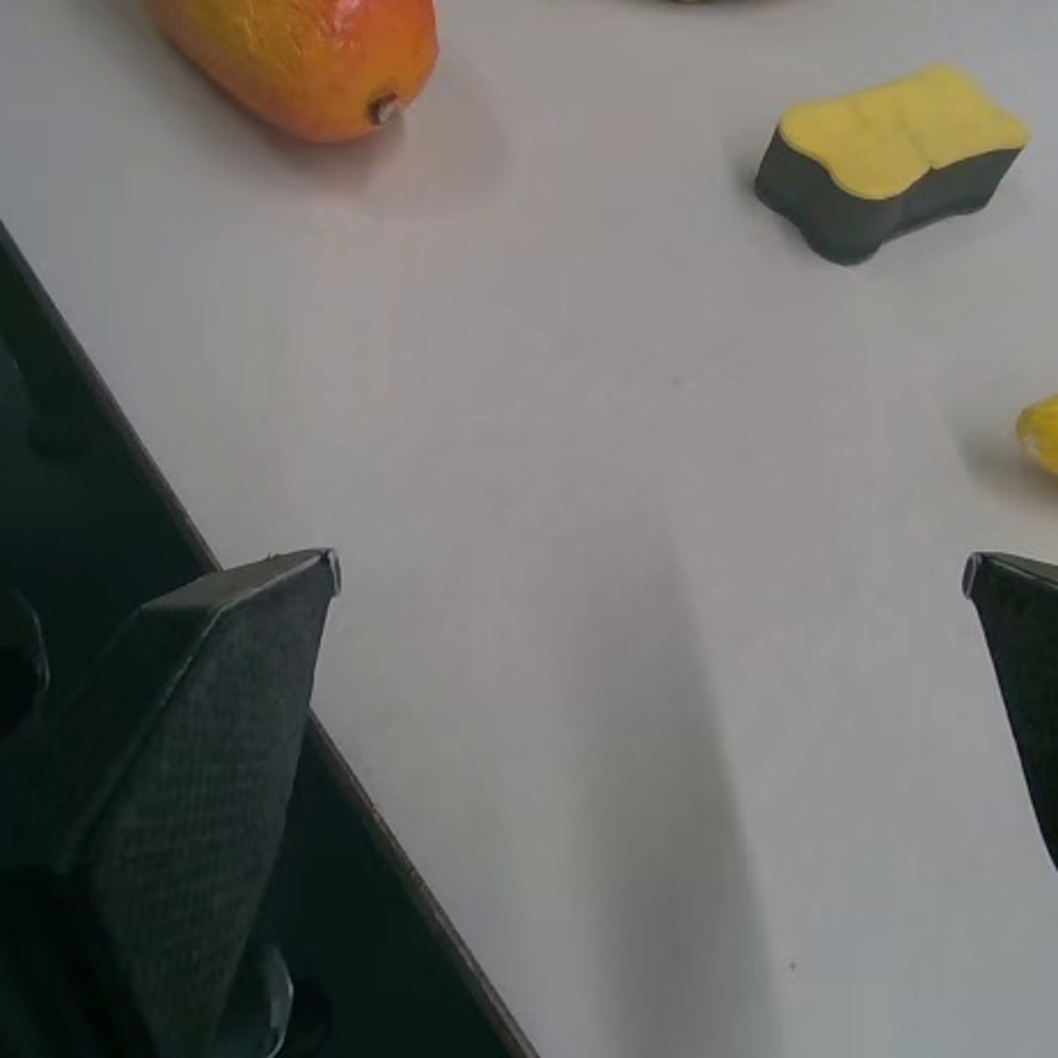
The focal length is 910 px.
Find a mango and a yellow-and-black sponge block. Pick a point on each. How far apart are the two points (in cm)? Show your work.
Mango: at (321, 44), depth: about 18.7 cm
Yellow-and-black sponge block: at (866, 166), depth: about 22.7 cm
Offset in the image plane: about 12.6 cm
Depth offset = 22.7 - 18.7 = 4.0 cm
Total distance = sqrt(offset in the image plane^2 + depth offset^2) = sqrt(12.6^2 + 4.0^2) = 13.2 cm
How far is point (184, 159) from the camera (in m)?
0.220
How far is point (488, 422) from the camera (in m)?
0.191
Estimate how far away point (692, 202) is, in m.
0.245
